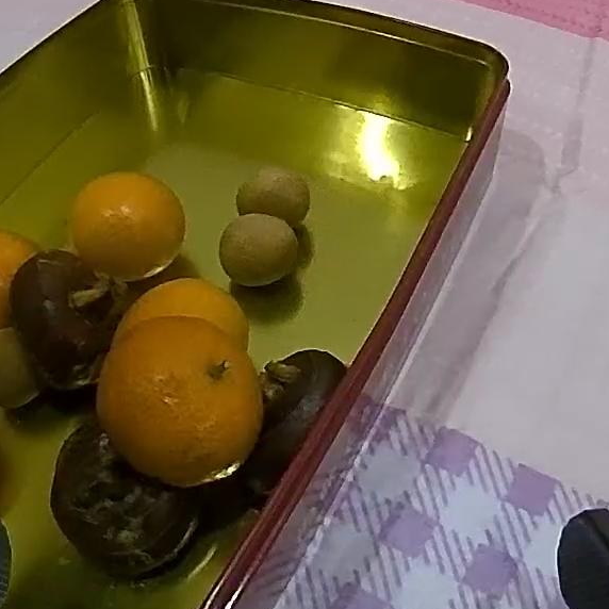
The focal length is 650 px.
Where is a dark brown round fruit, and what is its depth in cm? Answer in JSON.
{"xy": [297, 383], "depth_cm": 15.7}
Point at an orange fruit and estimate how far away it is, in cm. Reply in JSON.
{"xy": [179, 402], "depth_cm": 13.1}
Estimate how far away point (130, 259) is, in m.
0.198
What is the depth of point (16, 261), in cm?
18.8
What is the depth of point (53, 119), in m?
0.251
